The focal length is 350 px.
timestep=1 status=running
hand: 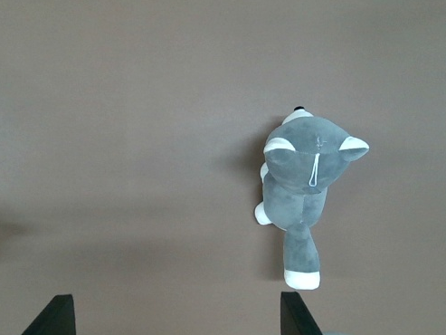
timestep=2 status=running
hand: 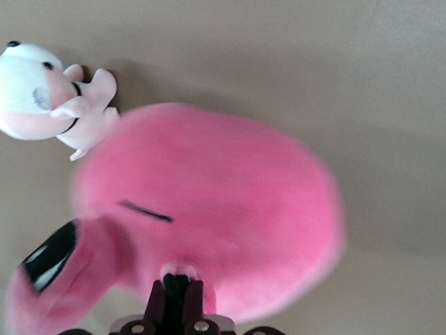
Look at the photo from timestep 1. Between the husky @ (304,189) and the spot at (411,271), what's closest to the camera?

Of the two, the husky @ (304,189) and the spot at (411,271), the one nearest the camera is the husky @ (304,189).

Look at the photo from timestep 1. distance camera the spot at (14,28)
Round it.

The spot at (14,28) lies at roughly 23 inches from the camera.

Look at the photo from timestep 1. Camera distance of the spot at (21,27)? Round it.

The range from the camera to the spot at (21,27) is 23 inches.

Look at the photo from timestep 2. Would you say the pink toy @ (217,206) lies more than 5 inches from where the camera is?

Yes

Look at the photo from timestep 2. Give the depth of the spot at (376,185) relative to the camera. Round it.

Measured from the camera, the spot at (376,185) is 18 inches away.

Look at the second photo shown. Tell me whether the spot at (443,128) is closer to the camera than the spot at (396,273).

Yes

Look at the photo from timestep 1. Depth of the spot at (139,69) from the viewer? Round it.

The spot at (139,69) has a depth from the camera of 24 inches.

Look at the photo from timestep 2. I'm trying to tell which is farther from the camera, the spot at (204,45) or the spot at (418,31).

Between the spot at (204,45) and the spot at (418,31), the one lying at greater depth is the spot at (204,45).

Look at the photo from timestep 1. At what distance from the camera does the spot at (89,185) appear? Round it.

Seen from the camera, the spot at (89,185) lies at a depth of 24 inches.

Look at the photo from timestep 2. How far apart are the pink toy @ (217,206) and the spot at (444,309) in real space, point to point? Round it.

The straight-line distance between the pink toy @ (217,206) and the spot at (444,309) is 18 inches.

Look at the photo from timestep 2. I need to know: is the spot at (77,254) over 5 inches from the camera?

Yes

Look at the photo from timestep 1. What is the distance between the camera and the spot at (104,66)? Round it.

The camera is separated from the spot at (104,66) by 24 inches.

